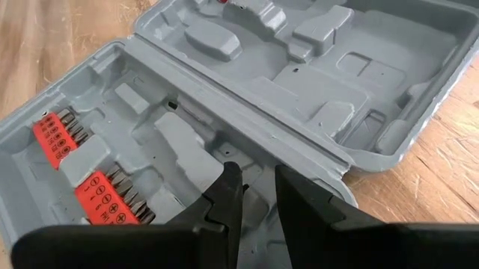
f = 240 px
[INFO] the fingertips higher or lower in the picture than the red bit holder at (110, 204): higher
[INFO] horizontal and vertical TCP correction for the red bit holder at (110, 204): 79 mm to the left, 24 mm down
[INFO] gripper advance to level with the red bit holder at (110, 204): 11 mm
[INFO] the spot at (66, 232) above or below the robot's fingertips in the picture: below
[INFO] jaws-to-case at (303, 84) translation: 27 mm to the right, 33 mm up, 49 mm forward
